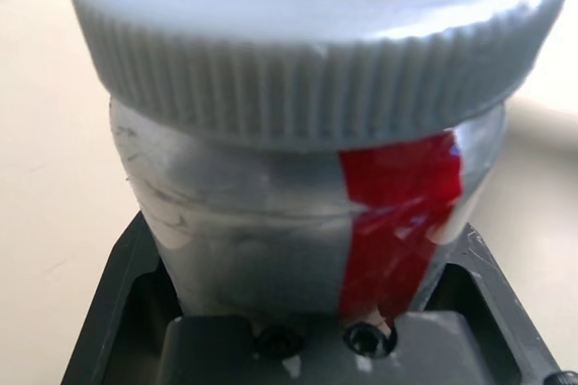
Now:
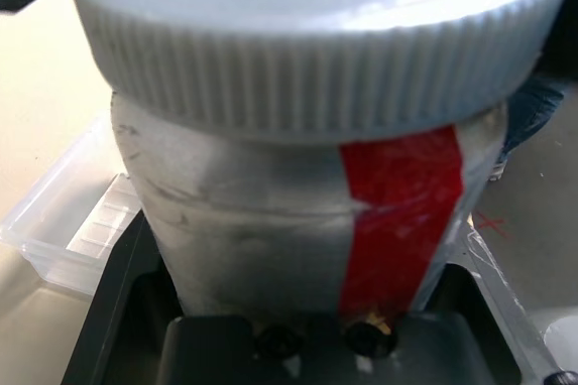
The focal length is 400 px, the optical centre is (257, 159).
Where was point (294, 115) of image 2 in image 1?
moved
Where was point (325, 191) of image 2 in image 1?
moved
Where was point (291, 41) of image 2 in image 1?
moved
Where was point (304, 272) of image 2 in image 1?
on the gripper
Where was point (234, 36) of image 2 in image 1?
moved
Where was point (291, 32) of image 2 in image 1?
moved
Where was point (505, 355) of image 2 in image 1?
on the gripper
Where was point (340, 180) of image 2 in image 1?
moved
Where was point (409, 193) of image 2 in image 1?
on the gripper
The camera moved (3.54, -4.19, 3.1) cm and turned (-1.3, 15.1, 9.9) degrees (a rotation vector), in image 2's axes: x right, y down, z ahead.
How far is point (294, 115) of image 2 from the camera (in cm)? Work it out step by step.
Match in image 1: it moved, so can't triangulate
Depth: about 5.0 cm
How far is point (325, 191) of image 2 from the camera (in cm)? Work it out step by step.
Match in image 1: it moved, so can't triangulate
Depth: about 5.5 cm
